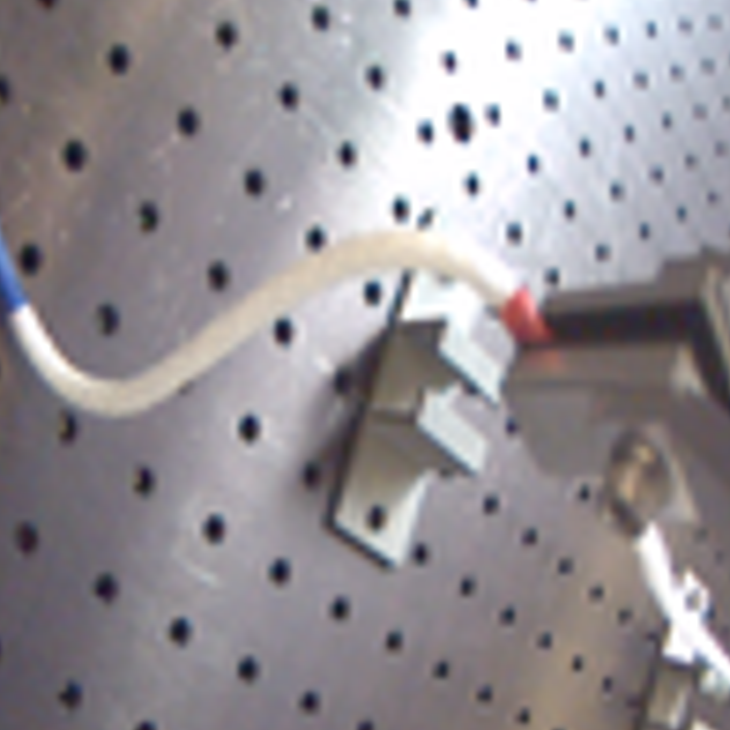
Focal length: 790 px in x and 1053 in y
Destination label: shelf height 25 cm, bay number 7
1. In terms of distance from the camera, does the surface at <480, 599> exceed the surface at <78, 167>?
yes
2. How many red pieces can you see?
Just one
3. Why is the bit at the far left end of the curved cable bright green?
It isn't green; the bit at the far left end of the cable is blue.
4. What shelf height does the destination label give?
The label gives a shelf height of 25 cm.
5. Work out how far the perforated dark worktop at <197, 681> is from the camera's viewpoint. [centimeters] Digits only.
21.4
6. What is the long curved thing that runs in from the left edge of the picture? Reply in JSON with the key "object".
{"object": "cable or tube"}
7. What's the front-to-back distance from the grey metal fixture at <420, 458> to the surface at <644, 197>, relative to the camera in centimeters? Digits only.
9.0
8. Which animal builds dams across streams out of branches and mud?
The beaver
